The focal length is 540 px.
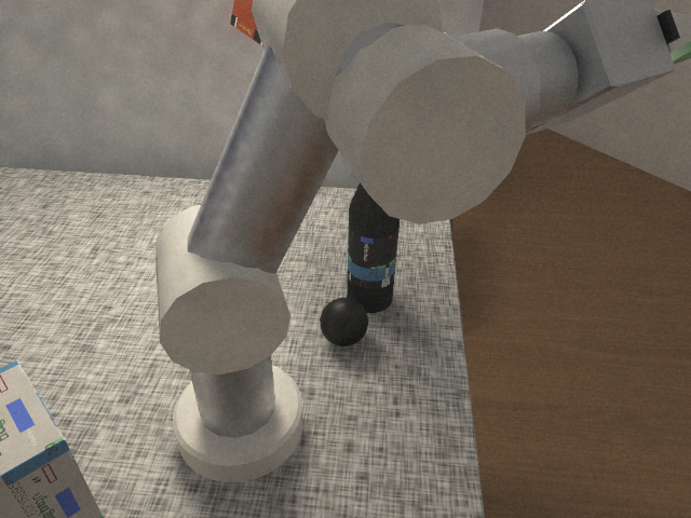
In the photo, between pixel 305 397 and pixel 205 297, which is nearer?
pixel 205 297

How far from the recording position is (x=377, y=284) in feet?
2.164

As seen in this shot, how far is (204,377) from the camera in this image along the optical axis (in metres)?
0.453

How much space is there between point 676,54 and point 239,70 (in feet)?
1.973

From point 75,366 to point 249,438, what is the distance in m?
0.247

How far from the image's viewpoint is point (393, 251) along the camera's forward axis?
64.4 centimetres

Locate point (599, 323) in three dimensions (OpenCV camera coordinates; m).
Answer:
(0.891, 0.225, 1.899)

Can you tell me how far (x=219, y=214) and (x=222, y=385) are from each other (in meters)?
0.160

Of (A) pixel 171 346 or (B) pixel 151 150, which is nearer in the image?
(A) pixel 171 346

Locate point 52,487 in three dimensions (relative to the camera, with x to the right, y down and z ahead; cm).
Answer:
(-20.0, 15.6, 36.9)

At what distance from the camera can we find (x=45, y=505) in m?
0.373

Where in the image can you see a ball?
[343,322]

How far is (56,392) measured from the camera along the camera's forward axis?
0.579 metres

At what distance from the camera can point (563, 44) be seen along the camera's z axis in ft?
1.114

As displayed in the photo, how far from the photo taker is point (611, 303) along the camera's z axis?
6.505 feet

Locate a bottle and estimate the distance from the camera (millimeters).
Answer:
(370, 253), 631 millimeters

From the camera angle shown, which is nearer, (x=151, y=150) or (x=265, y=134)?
(x=265, y=134)

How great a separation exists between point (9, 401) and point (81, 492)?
0.271ft

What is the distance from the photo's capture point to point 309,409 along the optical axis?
567 mm
